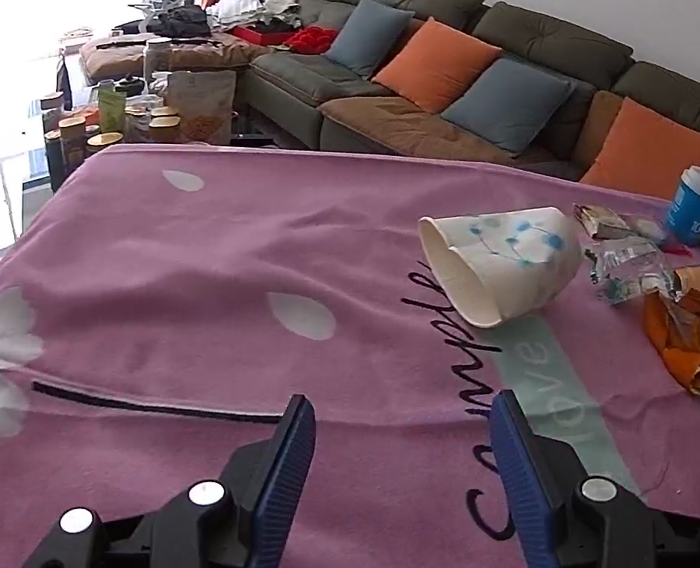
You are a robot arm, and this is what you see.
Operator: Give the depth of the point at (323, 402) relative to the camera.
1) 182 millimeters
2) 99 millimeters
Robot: 1)
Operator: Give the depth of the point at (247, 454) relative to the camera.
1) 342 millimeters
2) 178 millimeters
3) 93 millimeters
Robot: 3)
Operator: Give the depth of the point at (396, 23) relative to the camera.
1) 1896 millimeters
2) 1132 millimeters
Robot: 1)
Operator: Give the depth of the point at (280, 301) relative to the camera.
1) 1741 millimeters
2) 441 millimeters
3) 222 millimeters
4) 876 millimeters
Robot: 3)
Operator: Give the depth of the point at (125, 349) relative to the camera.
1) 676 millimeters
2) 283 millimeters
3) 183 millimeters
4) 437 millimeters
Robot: 3)
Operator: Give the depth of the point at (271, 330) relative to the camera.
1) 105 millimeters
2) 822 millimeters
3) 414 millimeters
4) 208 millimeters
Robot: 4)
